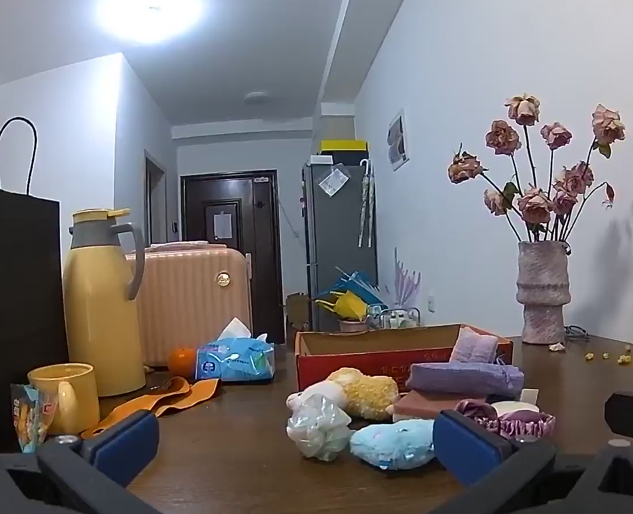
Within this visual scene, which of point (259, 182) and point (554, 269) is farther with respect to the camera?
point (259, 182)

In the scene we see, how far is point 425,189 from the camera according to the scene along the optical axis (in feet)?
7.664

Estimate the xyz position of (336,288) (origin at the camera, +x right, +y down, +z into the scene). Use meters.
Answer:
(0.152, 0.244, 3.335)

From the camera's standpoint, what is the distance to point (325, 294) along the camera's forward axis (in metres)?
3.402

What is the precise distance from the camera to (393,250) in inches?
118.69

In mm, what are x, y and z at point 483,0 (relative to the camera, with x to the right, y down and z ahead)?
(659, -1032, 1390)

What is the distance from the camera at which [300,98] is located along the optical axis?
4.376 metres

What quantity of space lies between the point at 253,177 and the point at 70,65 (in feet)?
8.961

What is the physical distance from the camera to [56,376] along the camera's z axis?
1.645 feet

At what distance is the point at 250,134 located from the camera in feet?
16.580

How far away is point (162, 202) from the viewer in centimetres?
443.5

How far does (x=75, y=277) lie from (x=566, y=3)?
138.7 centimetres

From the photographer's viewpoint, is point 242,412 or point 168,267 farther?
point 168,267

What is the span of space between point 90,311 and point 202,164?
4819mm

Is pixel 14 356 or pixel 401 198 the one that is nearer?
pixel 14 356

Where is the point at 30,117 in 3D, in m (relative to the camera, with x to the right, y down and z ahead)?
(-2.289, -1.218, 2.813)

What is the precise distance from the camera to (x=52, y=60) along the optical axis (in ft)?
8.990

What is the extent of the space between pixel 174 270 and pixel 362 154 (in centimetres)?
303.4

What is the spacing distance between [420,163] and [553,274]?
160.1 centimetres

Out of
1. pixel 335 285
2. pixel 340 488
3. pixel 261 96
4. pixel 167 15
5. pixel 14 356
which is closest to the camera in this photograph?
pixel 340 488

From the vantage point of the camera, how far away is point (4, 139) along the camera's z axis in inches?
109.21

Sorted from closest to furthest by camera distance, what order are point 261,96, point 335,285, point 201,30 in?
1. point 201,30
2. point 335,285
3. point 261,96

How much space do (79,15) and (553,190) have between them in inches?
116.91
